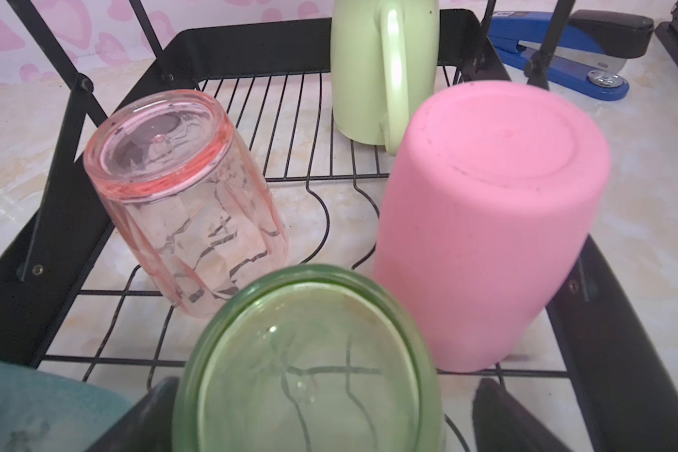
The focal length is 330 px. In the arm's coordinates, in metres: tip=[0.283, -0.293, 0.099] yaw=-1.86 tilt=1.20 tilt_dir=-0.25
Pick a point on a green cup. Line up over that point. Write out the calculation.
Green cup: pixel (386, 9)
Spot straight below the gripper: (335, 451)
Error right in the image ~ 0.041 m
Error up in the image ~ 0.184 m
Image right, in the arm's axes = (cos(yaw), sin(yaw)) = (cos(-1.86), sin(-1.86)) = (-0.285, -0.958)
Image up, in the arm's axes = (-sin(yaw), cos(yaw)) = (0.958, -0.285)
Move = error right * image right + error up * image up = 0.041 * (-0.285, -0.958) + 0.184 * (0.958, -0.285) = (0.165, -0.092) m
New position = tip + move = (0.283, -0.293) + (0.165, -0.092) = (0.448, -0.385) m
Distance to move = sqrt(0.165**2 + (-0.092)**2) = 0.189 m
Already lined up (within 0.02 m)? 0.189 >= 0.02, so no
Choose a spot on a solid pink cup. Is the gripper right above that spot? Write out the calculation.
Solid pink cup: pixel (499, 173)
Spot straight below the gripper: (335, 451)
Error right in the image ~ 0.054 m
Error up in the image ~ 0.043 m
Image right, in the arm's axes = (cos(yaw), sin(yaw)) = (cos(-1.86), sin(-1.86)) = (-0.285, -0.958)
Image up, in the arm's axes = (-sin(yaw), cos(yaw)) = (0.958, -0.285)
Move = error right * image right + error up * image up = 0.054 * (-0.285, -0.958) + 0.043 * (0.958, -0.285) = (0.026, -0.064) m
New position = tip + move = (0.283, -0.293) + (0.026, -0.064) = (0.309, -0.357) m
Distance to move = sqrt(0.026**2 + (-0.064)**2) = 0.069 m
Lined up (within 0.02 m)? 0.069 >= 0.02, so no
